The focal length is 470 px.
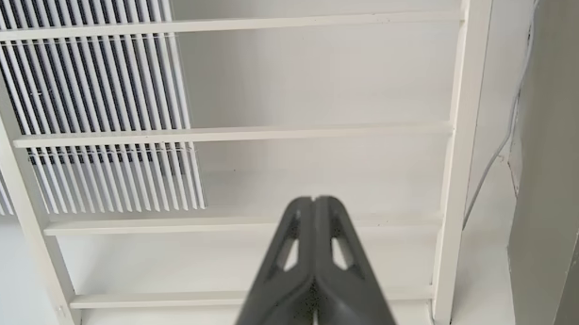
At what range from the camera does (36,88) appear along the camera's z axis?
2.844 feet

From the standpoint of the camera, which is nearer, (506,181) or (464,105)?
(464,105)

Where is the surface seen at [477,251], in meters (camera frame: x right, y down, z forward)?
(0.441, 0.208, 1.061)

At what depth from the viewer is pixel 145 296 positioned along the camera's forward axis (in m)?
1.032

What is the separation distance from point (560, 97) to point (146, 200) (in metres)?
0.825

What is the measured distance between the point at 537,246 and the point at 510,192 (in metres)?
0.220

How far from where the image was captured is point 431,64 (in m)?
1.024

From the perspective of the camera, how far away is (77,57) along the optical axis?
838 mm

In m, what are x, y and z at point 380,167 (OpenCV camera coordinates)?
(0.223, 0.010, 1.117)

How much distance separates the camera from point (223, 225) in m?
0.923

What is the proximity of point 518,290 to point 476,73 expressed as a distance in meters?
0.526

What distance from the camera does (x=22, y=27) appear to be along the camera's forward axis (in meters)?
0.819

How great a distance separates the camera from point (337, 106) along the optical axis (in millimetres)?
1079

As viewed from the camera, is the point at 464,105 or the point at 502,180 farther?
the point at 502,180

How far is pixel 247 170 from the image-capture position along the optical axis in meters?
1.145

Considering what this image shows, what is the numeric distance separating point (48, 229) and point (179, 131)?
0.359 m

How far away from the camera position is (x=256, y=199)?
44.44 inches

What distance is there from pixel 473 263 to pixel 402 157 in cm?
29.5

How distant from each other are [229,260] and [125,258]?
0.246 metres

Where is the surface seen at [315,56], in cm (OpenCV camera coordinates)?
(6.0, -23.8, 103.0)

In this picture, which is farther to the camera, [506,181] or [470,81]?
[506,181]
